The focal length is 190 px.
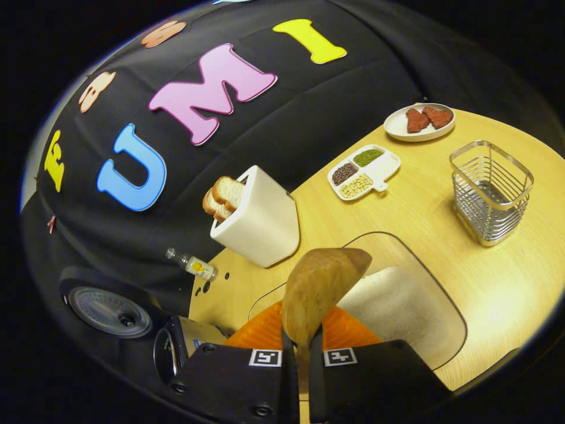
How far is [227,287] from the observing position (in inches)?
19.79

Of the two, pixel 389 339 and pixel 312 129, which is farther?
pixel 312 129

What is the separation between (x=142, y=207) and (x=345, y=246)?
0.714 meters

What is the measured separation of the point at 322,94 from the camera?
1.668 ft

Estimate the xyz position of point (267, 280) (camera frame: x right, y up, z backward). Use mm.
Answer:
(-36, -174, -404)

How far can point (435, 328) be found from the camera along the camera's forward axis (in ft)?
0.375

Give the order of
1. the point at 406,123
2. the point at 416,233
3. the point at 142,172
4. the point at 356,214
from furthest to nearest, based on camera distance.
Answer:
1. the point at 142,172
2. the point at 406,123
3. the point at 356,214
4. the point at 416,233

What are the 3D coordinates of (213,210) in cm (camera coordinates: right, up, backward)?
(-13.6, 0.4, -35.5)

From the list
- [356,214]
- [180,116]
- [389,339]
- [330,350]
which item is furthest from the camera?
[180,116]

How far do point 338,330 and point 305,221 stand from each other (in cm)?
36.8

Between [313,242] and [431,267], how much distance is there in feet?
0.787

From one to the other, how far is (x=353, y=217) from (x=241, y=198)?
0.710 feet

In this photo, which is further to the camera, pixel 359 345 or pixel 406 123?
pixel 406 123

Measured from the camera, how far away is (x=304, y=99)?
512 millimetres

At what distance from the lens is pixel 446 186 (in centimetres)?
22.3

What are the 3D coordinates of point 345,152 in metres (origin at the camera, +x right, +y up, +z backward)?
(0.188, 0.207, -0.524)

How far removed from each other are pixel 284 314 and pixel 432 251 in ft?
0.733

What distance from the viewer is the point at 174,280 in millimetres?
713

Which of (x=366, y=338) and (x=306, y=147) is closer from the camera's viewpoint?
(x=366, y=338)

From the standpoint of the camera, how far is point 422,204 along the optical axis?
0.802 feet

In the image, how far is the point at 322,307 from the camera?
0.083 m

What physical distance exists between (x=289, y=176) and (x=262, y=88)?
0.357 m

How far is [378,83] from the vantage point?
1.626 ft
